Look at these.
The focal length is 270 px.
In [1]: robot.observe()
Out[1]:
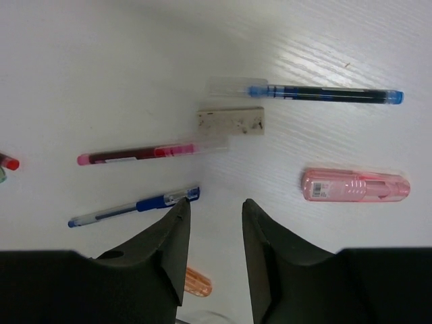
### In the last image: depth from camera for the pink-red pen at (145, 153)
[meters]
0.232 m

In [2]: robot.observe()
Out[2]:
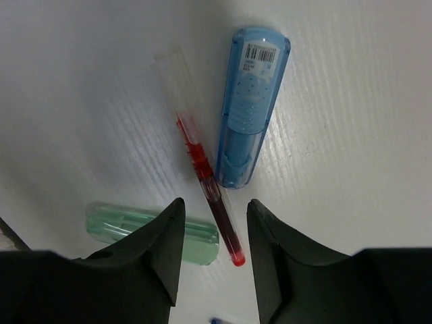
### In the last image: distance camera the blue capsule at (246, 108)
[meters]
0.131 m

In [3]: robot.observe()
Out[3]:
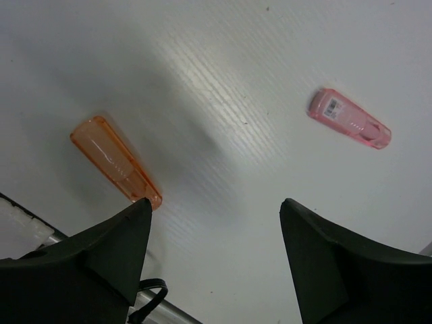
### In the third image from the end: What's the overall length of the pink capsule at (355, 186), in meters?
0.088 m

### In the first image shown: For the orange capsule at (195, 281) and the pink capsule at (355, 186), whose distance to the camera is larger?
the orange capsule

